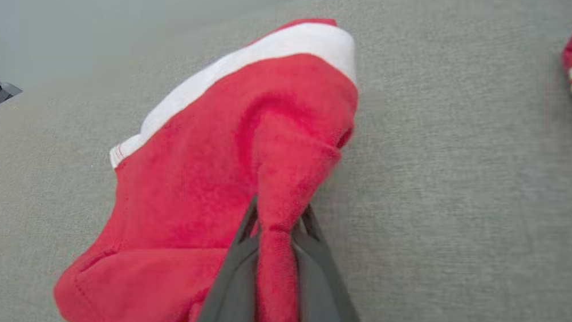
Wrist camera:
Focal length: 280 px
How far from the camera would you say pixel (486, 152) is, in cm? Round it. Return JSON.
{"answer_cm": 14}
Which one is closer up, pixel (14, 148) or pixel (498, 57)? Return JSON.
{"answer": "pixel (498, 57)"}
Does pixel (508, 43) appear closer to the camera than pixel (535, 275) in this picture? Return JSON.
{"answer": false}
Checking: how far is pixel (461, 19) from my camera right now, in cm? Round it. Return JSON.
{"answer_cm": 19}
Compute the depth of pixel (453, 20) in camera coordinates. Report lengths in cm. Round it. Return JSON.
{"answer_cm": 19}
